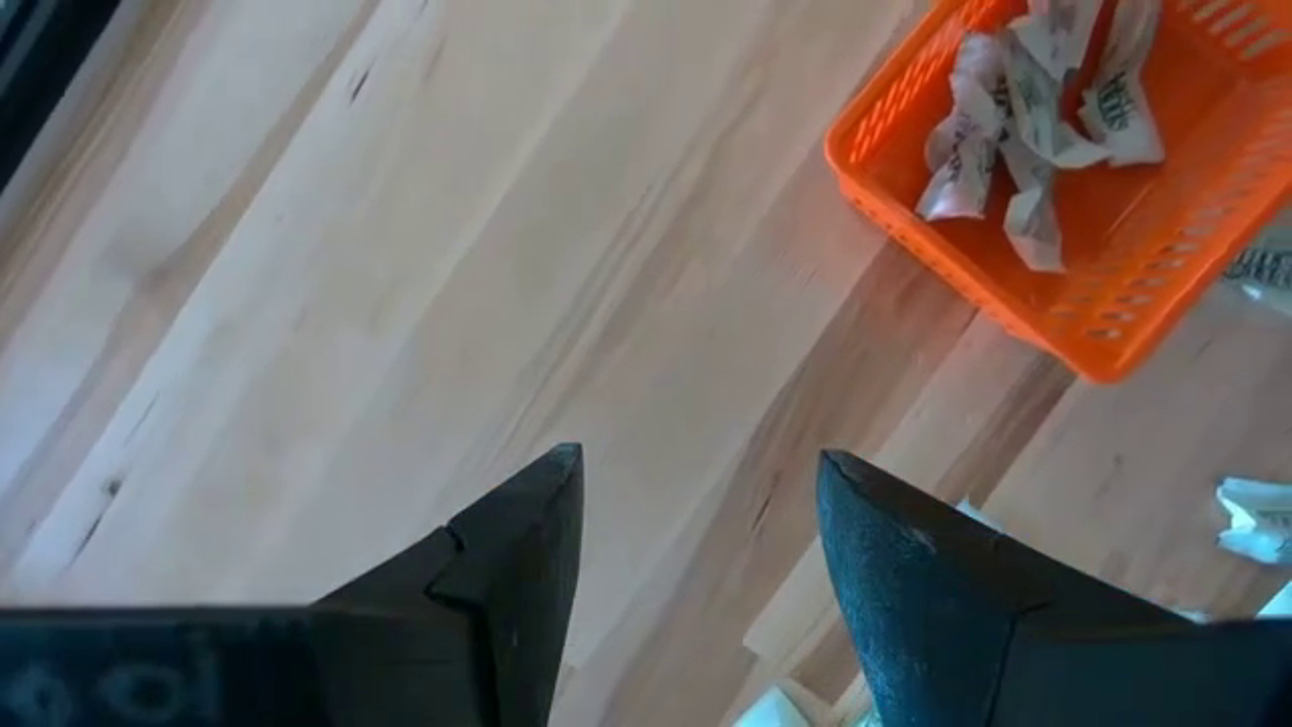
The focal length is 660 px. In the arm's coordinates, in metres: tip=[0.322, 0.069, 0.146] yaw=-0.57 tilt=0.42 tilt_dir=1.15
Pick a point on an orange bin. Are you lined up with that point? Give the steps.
Orange bin: at (1159, 223)
Going straight down, the gripper lands at: (703, 443)
Error right in the picture ~ 0.159 m
Error up in the picture ~ 0.077 m
Picture right, in the arm's axes = (cos(yaw), sin(yaw)) = (cos(-0.57), sin(-0.57)) = (0.842, -0.540)
Picture up, in the arm's axes = (-sin(yaw), cos(yaw)) = (0.540, 0.842)
Move = error right * picture right + error up * picture up = 0.159 * (0.842, -0.540) + 0.077 * (0.540, 0.842) = (0.175, -0.021) m
Target = tip + move = (0.322, 0.069) + (0.175, -0.021) = (0.497, 0.048) m
Length of the move = sqrt(0.175**2 + (-0.021)**2) = 0.176 m
Lined up (within 0.02 m)? 0.176 >= 0.02, so no
